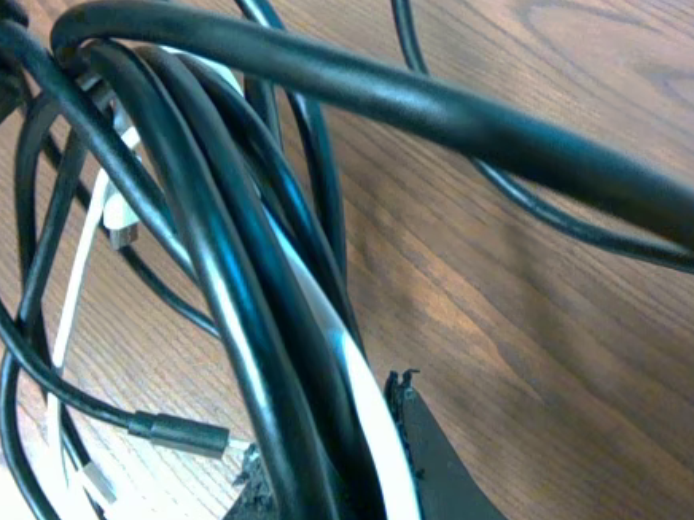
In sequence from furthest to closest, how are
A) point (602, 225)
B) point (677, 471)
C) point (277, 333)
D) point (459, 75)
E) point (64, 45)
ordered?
point (459, 75), point (602, 225), point (677, 471), point (64, 45), point (277, 333)

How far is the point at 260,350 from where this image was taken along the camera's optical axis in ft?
0.198

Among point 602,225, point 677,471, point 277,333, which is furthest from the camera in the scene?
point 602,225

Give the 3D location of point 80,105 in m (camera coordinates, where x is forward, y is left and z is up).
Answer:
(0.083, 0.043, 0.025)

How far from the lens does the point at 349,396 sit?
0.071m

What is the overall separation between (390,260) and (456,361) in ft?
0.216

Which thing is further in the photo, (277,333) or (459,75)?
(459,75)

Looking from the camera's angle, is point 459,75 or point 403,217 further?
point 459,75

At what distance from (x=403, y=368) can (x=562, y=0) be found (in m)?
0.308

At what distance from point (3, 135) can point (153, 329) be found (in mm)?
171

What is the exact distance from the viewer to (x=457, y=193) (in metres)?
0.312

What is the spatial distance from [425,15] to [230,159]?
35.6cm

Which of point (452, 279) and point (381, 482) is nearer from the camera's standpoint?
point (381, 482)

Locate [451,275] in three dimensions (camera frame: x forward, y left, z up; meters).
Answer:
(0.289, -0.058, -0.009)

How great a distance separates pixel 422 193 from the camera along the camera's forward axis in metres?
0.311

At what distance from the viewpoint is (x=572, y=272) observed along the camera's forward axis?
0.291 metres

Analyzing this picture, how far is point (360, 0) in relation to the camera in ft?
1.249

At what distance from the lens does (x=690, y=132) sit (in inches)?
13.21

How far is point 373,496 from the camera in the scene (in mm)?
71

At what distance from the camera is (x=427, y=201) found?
30.8 cm

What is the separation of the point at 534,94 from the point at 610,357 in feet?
0.587

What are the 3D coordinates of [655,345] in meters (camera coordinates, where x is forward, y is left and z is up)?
(0.275, -0.164, -0.046)

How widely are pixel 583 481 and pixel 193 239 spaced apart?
249 mm
